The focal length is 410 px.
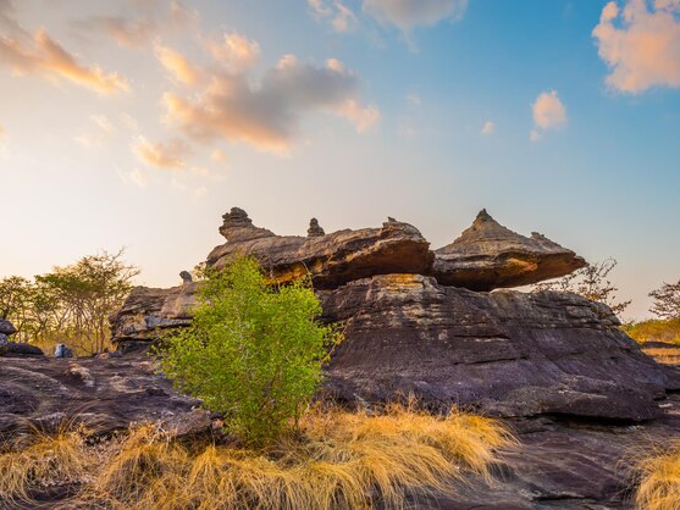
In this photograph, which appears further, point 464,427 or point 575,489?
point 464,427

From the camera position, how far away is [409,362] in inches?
495

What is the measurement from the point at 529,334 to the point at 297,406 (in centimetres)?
1158

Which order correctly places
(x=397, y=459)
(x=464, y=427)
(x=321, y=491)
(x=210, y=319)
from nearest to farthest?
(x=321, y=491)
(x=397, y=459)
(x=210, y=319)
(x=464, y=427)

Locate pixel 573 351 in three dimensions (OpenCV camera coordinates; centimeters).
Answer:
(891, 372, 1520)

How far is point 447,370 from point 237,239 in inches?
462

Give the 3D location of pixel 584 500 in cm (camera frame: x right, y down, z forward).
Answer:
(326, 329, 531)

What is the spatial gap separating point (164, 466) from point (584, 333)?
16.5m

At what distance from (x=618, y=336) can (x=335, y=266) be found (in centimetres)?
1296

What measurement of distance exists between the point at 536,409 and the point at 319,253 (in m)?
9.40

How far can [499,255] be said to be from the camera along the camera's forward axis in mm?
16928

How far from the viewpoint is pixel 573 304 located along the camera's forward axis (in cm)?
1734

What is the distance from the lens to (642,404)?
10.1 m

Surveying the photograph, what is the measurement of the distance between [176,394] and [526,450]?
7525 millimetres

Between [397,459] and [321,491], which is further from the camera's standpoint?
[397,459]

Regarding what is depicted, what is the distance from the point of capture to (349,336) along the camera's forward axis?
550 inches

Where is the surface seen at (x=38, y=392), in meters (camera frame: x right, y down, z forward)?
(-5.79, 2.65, 8.03)

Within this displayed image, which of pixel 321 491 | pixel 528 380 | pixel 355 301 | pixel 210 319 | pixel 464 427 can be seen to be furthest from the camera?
pixel 355 301

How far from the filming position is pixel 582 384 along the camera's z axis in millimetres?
11505

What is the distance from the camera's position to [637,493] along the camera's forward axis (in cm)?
533

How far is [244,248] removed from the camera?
18.2 meters

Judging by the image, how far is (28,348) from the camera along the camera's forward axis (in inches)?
545
